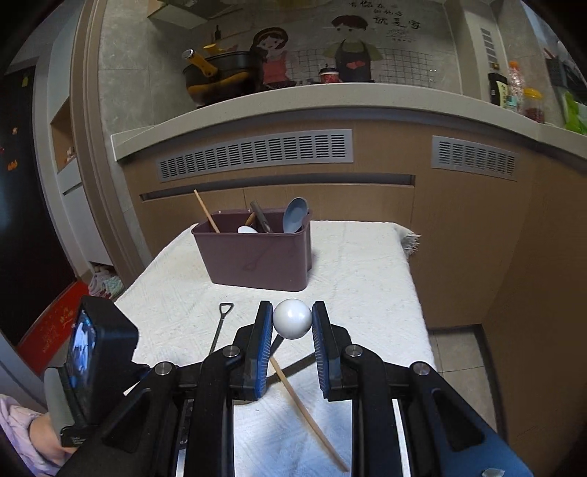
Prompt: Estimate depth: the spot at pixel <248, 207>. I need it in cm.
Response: 61.2

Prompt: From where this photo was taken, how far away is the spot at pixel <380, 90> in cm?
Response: 35.9

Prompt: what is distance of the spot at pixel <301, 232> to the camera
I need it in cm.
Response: 30.2

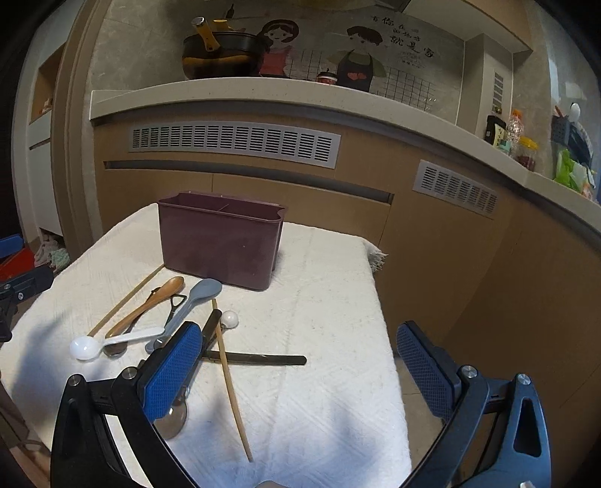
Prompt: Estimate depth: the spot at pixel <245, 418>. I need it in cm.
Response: 17.0

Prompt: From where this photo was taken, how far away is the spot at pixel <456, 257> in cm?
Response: 55.4

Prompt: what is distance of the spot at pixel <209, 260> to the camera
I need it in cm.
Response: 30.9

